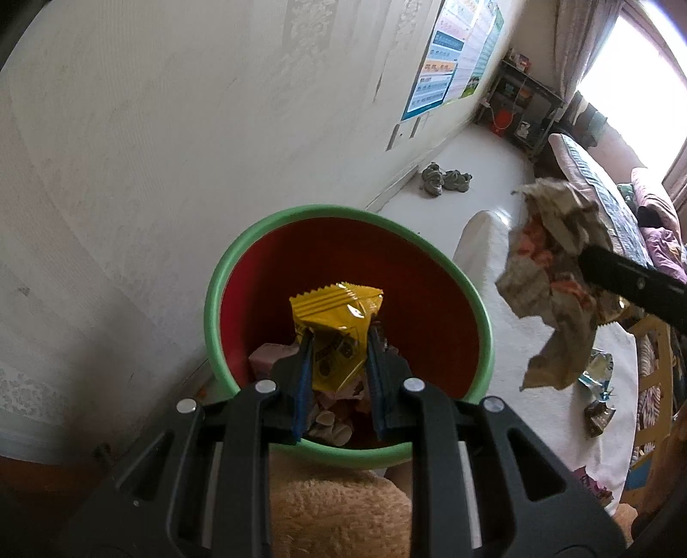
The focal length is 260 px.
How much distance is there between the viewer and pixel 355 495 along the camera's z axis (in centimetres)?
11.2

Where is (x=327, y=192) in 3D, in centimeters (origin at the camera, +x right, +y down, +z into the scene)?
(-2.9, -16.0, 53.4)

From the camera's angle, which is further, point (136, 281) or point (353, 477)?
point (136, 281)

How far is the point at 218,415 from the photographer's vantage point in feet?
0.225

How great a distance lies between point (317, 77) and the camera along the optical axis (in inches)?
10.93

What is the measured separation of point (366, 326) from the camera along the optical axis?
0.105m

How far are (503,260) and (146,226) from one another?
0.426 metres

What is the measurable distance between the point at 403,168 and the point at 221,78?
85.6cm

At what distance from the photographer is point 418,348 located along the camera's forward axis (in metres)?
0.294

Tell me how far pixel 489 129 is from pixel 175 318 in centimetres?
263.3

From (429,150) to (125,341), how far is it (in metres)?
1.273

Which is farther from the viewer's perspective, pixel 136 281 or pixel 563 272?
pixel 136 281

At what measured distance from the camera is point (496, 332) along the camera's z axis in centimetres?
24.6

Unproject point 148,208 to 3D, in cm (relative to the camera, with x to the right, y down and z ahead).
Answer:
(-18.8, -6.0, 20.3)

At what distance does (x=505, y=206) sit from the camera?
1.202m

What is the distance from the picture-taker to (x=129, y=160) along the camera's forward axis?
15.5 cm

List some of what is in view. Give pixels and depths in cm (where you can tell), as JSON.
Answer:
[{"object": "crumpled paper", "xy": [554, 275], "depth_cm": 8.3}, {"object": "dark wrapper", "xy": [600, 416]}, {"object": "yellow snack wrapper", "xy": [337, 318], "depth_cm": 9.8}, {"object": "shelf", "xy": [524, 107], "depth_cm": 170.2}]

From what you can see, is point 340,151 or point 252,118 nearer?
point 252,118
